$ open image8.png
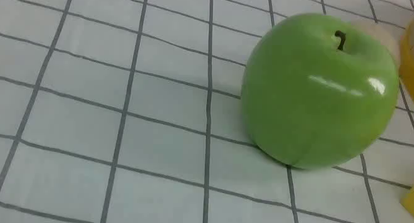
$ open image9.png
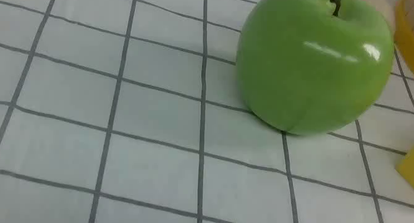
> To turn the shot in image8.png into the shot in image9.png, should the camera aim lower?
Yes
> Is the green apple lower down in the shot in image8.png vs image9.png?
Yes
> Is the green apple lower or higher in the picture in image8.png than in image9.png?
Lower
